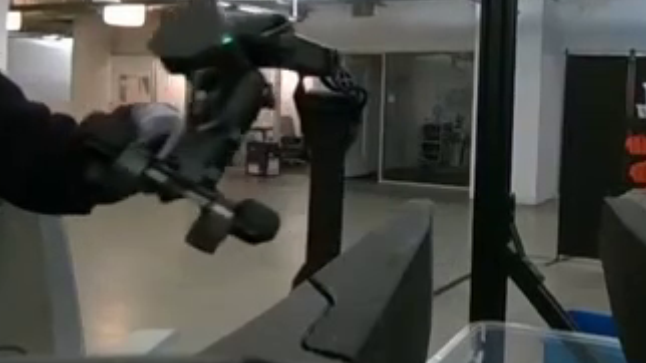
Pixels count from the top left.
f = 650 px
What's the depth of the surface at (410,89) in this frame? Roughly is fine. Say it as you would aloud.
Five hundred sixty-four centimetres

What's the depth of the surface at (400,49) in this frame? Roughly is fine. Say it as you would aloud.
Five hundred sixty-four centimetres

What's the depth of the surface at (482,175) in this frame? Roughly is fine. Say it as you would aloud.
Seventy-five centimetres

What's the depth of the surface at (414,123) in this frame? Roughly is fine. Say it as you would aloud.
Five hundred sixty-four centimetres

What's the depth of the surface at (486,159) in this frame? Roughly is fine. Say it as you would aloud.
Seventy-four centimetres

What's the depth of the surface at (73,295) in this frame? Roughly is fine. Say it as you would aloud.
One hundred forty-one centimetres

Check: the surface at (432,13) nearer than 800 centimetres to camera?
Yep

